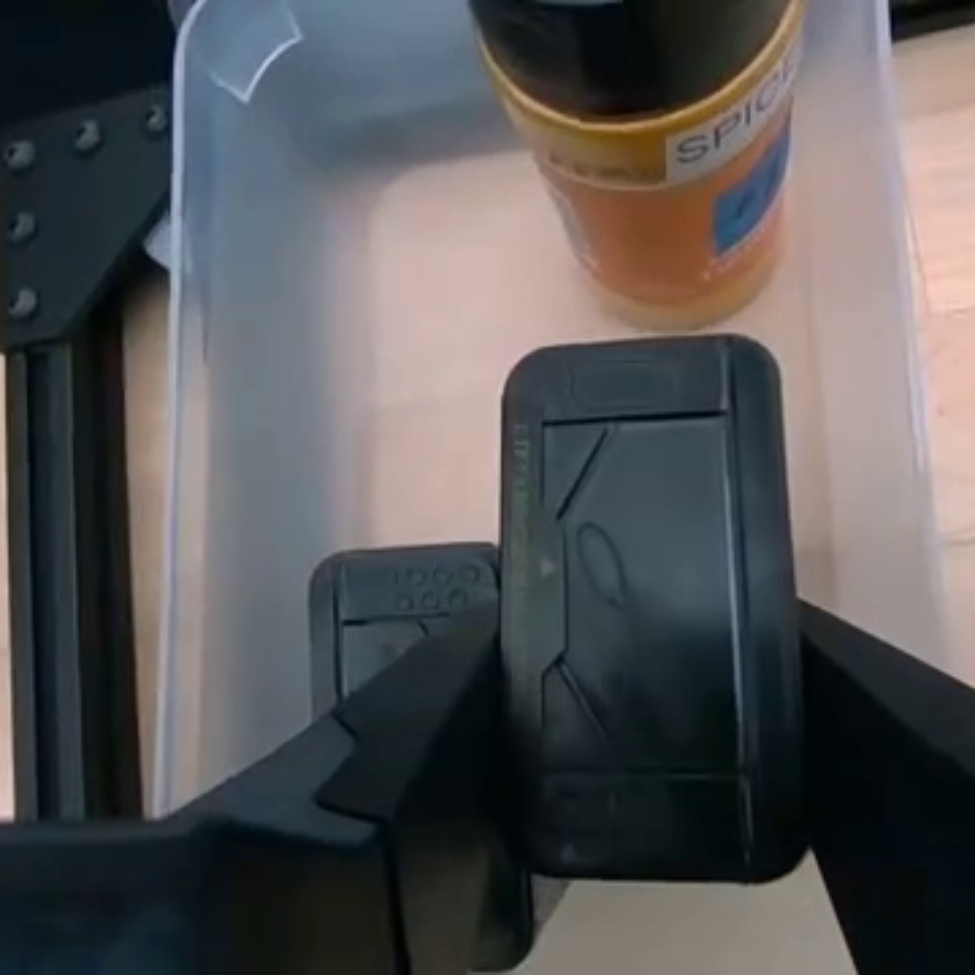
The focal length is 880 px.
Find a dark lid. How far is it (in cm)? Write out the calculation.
Pixel: (610, 58)
Edge pixels: (496, 59), (751, 59)
Size in the image = 751 - 496 = 255 px
True size ~ 3.3 cm
Depth = focal length * true size / size in the image = 880 * 3.3 / 255 = 11.4 cm
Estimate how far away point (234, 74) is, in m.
0.17
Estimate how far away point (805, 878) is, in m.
0.18
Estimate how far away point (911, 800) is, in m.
0.07
